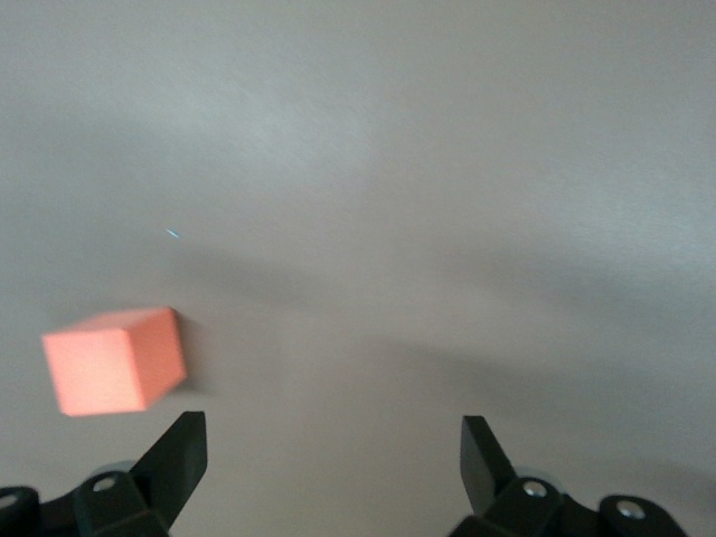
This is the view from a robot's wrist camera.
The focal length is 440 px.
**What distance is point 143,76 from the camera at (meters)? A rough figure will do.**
roughly 0.30 meters

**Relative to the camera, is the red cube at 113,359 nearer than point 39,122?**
yes

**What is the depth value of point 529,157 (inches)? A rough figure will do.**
roughly 11 inches

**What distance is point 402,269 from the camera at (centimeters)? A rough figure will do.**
roughly 31 centimeters

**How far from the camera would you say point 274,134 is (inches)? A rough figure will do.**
roughly 12 inches

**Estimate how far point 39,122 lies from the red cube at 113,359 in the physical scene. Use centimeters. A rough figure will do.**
roughly 19 centimeters

